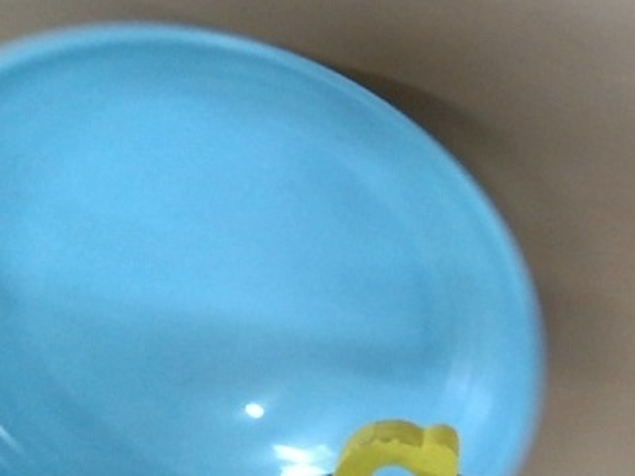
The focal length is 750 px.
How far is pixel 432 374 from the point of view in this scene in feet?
0.78

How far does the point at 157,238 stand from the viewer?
0.762 ft

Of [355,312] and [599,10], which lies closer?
[599,10]

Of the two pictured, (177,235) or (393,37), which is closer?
(393,37)

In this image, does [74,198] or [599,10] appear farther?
[74,198]

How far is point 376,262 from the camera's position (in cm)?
22.4

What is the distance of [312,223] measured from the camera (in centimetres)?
22.3

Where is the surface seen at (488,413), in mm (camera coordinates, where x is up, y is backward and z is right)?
(-54, -226, 53)

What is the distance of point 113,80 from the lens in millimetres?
206

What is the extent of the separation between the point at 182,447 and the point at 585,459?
5.50 inches

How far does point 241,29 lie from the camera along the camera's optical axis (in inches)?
8.13

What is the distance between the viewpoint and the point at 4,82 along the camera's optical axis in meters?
0.20

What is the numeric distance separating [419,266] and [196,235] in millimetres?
66

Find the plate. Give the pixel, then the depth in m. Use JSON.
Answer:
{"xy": [107, 285], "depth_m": 0.241}

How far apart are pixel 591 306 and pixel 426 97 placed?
8.5 centimetres

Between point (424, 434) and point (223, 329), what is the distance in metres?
0.11

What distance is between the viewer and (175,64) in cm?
20.0

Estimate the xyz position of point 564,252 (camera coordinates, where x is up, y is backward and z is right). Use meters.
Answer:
(-0.004, -0.221, 0.075)
